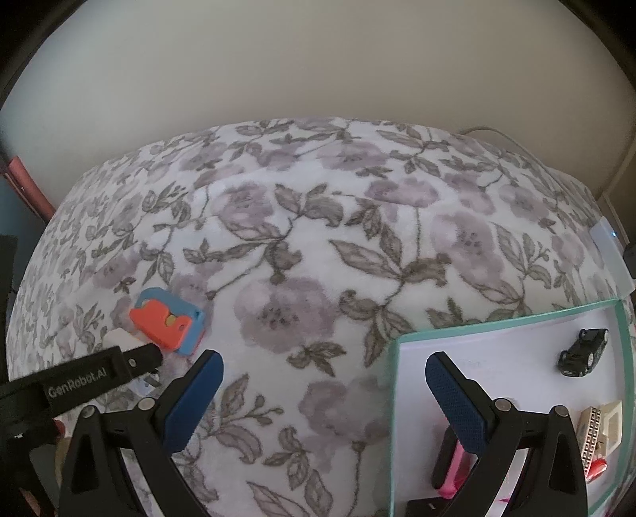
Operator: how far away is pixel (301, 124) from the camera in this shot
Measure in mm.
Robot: 293 mm
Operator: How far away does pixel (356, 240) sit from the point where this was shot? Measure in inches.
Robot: 7.7 in
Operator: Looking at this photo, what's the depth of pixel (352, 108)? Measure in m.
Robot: 0.302 m
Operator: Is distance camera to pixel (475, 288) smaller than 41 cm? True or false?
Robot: true
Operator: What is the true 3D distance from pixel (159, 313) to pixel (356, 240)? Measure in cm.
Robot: 16.8 cm
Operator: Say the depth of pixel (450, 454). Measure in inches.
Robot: 4.0 in
